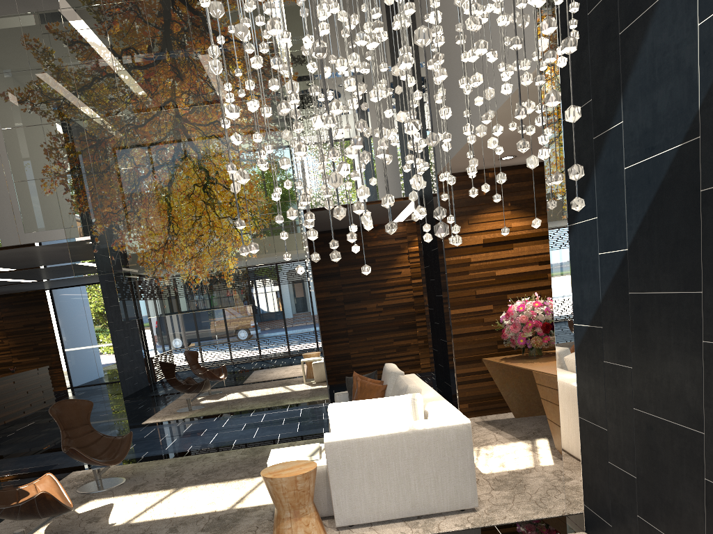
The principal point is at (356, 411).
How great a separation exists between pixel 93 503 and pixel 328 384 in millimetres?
6174

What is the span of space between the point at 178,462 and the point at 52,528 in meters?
1.88

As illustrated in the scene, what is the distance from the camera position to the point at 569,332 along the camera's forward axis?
11.7 ft

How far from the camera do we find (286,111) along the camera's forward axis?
5.48 feet

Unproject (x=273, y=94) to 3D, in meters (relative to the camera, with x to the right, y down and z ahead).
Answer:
(-0.94, -3.60, 6.82)

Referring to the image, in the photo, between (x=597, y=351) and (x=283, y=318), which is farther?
(x=283, y=318)

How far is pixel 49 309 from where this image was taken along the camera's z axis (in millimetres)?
16457

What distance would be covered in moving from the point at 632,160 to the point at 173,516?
13.6ft

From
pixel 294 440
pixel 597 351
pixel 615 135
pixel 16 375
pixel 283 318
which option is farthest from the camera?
pixel 16 375

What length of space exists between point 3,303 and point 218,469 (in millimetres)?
13412

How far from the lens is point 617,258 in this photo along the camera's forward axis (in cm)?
289

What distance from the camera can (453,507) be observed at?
426cm

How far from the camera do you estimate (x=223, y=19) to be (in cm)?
665

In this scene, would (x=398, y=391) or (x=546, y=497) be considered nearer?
(x=546, y=497)

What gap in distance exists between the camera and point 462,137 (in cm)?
536

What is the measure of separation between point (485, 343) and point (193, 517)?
12.8 ft

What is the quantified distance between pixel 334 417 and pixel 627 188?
237 cm

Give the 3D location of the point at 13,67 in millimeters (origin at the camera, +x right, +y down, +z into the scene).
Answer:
(-3782, -3791, 6622)

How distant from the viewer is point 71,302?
16755mm

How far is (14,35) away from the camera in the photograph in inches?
258

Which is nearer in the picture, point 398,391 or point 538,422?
point 398,391

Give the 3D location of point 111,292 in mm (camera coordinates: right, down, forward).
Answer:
(-3274, -1585, 8010)

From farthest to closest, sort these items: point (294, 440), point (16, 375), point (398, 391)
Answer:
point (16, 375) > point (294, 440) > point (398, 391)
